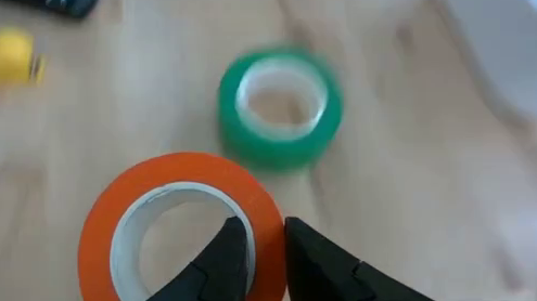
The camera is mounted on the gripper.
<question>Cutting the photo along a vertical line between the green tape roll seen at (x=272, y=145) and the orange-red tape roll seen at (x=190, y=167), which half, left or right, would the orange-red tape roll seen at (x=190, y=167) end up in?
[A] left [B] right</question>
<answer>A</answer>
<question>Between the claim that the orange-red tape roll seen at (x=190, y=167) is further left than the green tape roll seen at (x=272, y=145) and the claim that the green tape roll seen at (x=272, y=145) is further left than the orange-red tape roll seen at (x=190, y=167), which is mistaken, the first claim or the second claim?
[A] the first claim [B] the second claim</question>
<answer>B</answer>
